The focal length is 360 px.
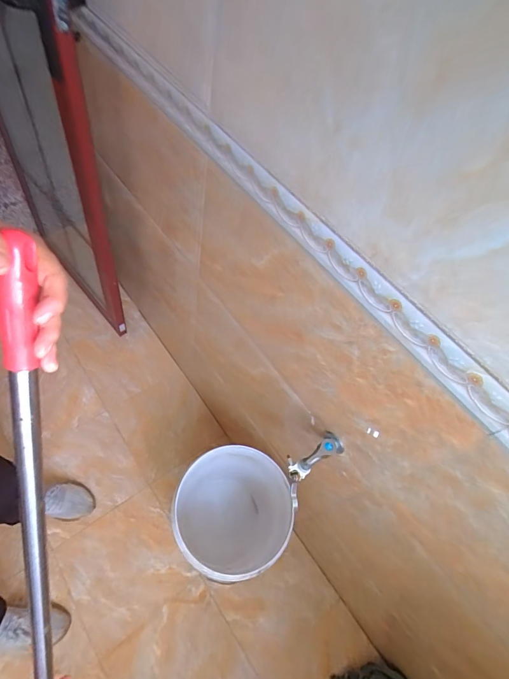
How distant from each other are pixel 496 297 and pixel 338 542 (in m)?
0.776

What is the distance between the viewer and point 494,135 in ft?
0.912

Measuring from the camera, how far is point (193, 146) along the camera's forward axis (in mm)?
625

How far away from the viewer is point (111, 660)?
0.896m

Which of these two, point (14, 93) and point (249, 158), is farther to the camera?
point (14, 93)

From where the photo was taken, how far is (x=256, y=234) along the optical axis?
596mm

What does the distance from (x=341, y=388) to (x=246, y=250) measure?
0.291m

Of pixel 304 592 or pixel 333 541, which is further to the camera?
pixel 304 592

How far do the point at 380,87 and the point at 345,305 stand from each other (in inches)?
10.01

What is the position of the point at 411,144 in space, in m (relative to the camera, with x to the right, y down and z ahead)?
(0.149, -0.185, 0.339)

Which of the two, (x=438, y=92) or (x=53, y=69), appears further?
(x=53, y=69)

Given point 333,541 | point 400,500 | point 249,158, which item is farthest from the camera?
point 333,541

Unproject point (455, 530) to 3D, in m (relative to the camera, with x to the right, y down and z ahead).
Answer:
(0.292, 0.278, 0.520)

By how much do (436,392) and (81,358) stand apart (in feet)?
3.969

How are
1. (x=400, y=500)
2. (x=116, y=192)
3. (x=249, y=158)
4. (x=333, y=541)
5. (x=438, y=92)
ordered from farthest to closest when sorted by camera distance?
(x=116, y=192)
(x=333, y=541)
(x=400, y=500)
(x=249, y=158)
(x=438, y=92)

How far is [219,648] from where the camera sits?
0.945 meters

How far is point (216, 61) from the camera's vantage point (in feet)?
1.832

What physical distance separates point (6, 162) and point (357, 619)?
246.4 centimetres

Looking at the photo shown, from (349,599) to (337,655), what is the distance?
143 millimetres

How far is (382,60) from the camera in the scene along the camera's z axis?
1.112 feet

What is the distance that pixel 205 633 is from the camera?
0.955 meters

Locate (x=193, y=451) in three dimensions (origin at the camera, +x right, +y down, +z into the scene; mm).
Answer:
(-201, 369, 1181)

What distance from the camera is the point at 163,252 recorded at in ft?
3.202
